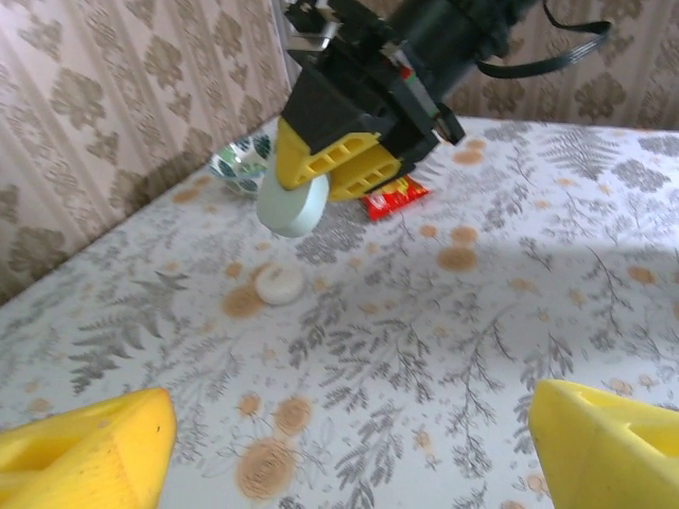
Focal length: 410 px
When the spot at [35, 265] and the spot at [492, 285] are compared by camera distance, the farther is the spot at [35, 265].
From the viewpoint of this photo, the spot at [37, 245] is 50.5 centimeters away.
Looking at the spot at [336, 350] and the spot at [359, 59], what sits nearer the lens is the spot at [359, 59].
